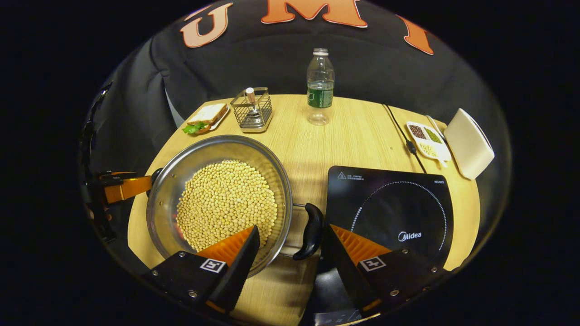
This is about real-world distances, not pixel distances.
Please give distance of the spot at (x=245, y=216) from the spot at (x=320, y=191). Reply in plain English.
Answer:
It comes to 5 inches.
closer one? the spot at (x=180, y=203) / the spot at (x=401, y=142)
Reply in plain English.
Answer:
The closer one is the spot at (x=180, y=203).
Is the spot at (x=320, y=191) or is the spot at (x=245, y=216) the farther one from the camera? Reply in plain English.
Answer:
Probably the spot at (x=320, y=191).
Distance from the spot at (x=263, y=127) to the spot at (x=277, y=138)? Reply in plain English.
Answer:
It comes to 2 inches.
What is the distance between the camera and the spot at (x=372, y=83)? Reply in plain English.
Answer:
Around 16 inches.
